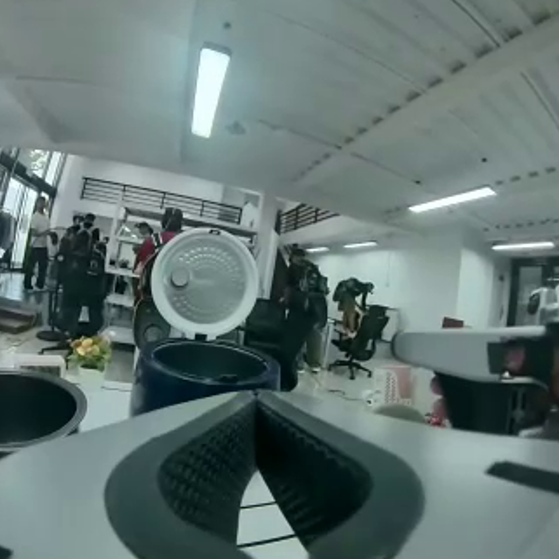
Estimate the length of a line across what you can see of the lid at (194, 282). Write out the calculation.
Real span: about 26.6 cm
Edge pixels: (152, 282), (256, 282)
Span in pixels = 256 - 152 = 104 px
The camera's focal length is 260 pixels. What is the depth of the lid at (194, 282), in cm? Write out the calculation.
Distance from the camera = focal length * real span / span in pixels = 260 * 26.6 / 104 = 66.5 cm
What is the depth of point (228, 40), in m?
1.63
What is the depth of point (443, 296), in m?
4.50
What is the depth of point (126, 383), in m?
0.72
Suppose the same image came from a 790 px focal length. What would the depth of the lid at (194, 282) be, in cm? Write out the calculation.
Distance from the camera = focal length * real span / span in pixels = 790 * 26.6 / 104 = 202.1 cm
